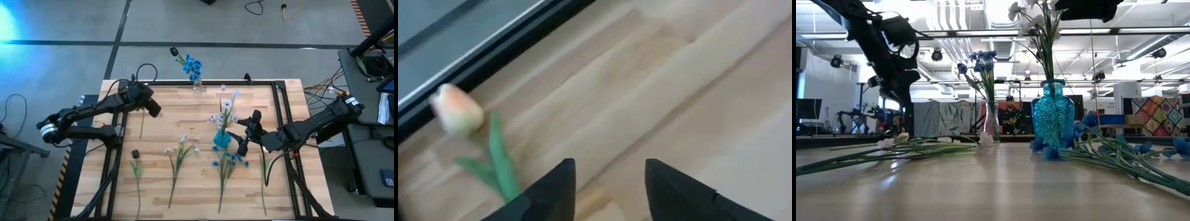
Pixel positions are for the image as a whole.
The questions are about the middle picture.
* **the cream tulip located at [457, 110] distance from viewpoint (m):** 0.223
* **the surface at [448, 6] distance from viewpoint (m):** 1.449
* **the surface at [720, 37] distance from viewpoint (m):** 0.249
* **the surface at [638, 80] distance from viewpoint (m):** 0.244
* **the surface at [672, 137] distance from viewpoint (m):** 0.223
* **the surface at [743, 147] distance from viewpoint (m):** 0.213
